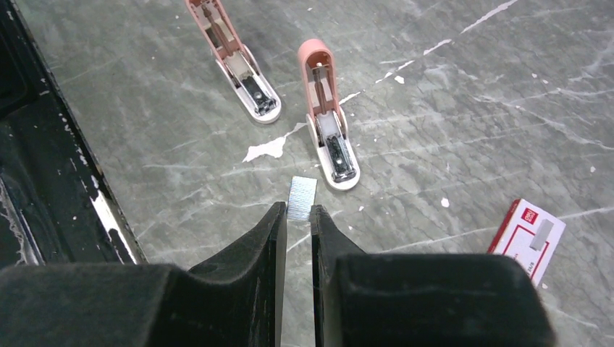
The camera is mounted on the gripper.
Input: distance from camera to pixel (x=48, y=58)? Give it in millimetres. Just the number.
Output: 275
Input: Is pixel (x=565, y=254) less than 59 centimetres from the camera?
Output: Yes.
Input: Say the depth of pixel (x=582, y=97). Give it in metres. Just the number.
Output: 0.274
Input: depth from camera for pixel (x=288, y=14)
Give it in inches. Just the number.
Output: 11.3
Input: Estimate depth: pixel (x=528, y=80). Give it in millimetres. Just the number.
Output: 277
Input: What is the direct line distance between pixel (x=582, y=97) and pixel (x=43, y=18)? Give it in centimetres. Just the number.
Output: 48.8
